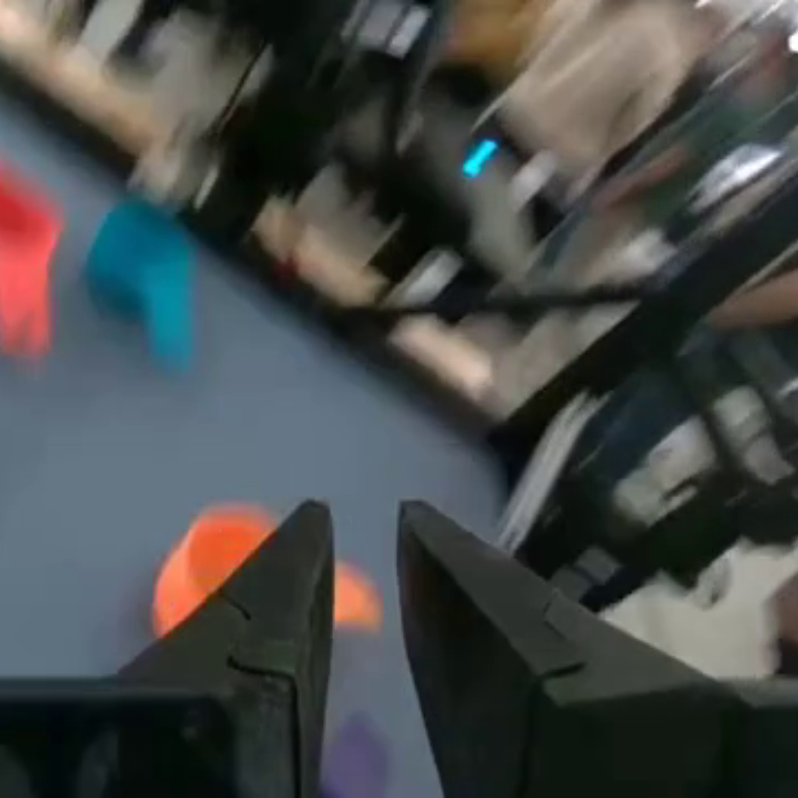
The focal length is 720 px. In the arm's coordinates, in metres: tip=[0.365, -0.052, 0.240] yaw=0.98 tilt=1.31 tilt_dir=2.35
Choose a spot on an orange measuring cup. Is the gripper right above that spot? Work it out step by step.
Orange measuring cup: at (233, 528)
Spot straight below the gripper: below the image
Offset right in the image ≈ 0.090 m
Offset up in the image ≈ 0.193 m
Image right, in the arm's axes = (cos(yaw), sin(yaw)) = (cos(0.98), sin(0.98)) = (0.557, 0.830)
Image up, in the arm's axes = (-sin(yaw), cos(yaw)) = (-0.830, 0.557)
Move = offset right × image right + offset up × image up = 0.090 × (0.557, 0.830) + 0.193 × (-0.830, 0.557) = (-0.110, 0.182) m
Target = tip + move = (0.365, -0.052) + (-0.110, 0.182) = (0.255, 0.130) m
Distance to move = √((-0.110)² + 0.182²) = 0.213 m
Lined up (within 0.02 m)? 0.213 ≥ 0.02, so no
